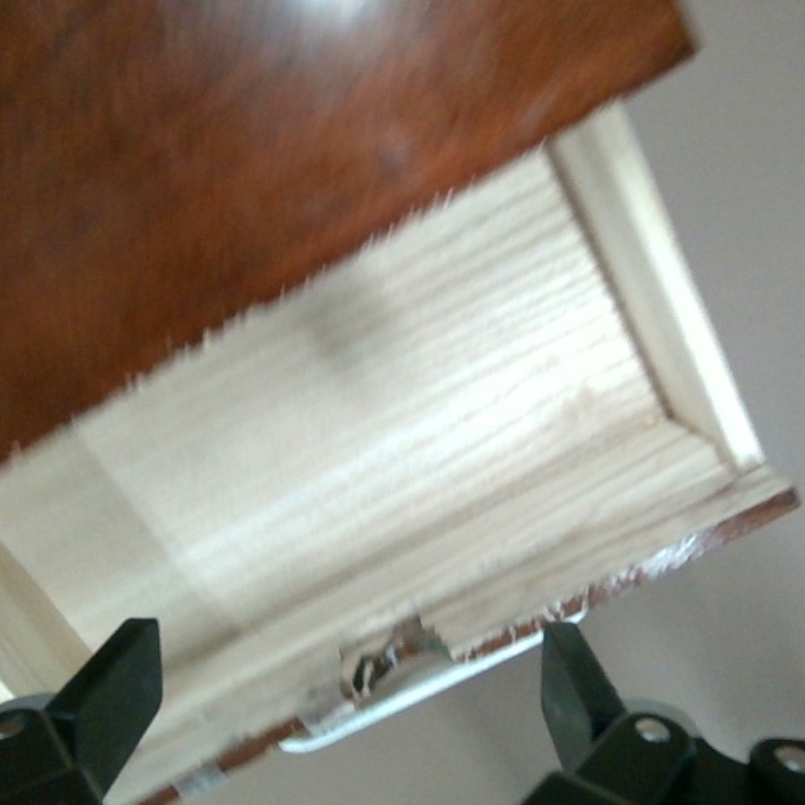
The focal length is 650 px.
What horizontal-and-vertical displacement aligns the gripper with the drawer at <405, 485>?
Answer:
0.016 m to the right, 0.014 m up
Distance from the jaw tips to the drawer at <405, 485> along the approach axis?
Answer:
approx. 0.143 m
